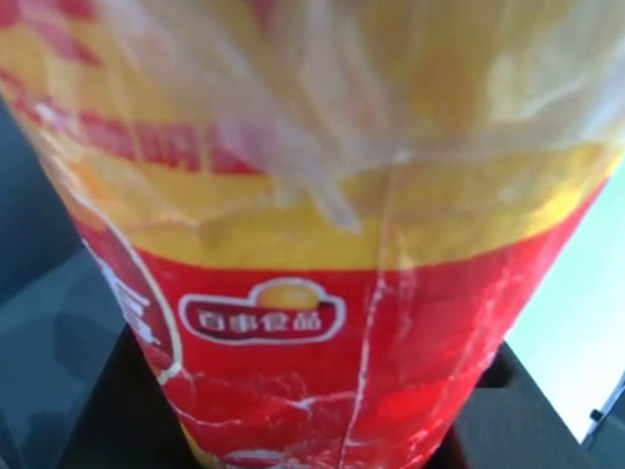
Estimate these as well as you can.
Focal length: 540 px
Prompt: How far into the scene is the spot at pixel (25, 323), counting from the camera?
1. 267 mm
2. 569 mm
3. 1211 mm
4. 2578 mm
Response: 1

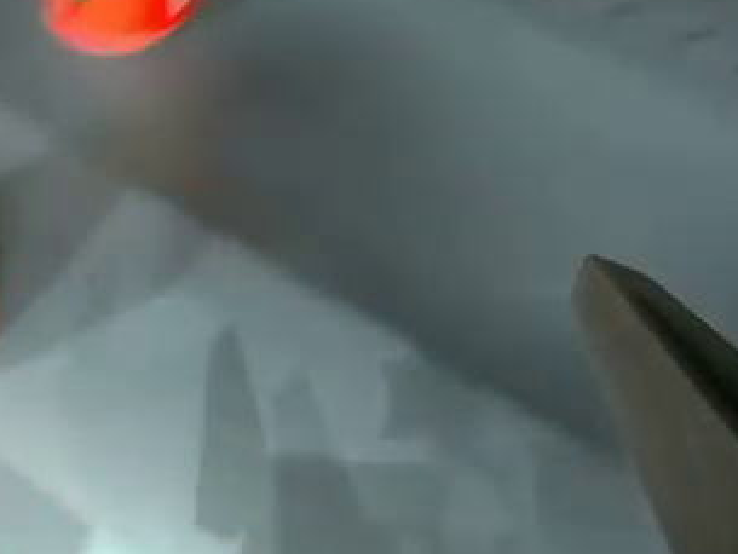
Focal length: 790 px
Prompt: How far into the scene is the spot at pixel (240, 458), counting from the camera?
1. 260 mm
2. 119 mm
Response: 1

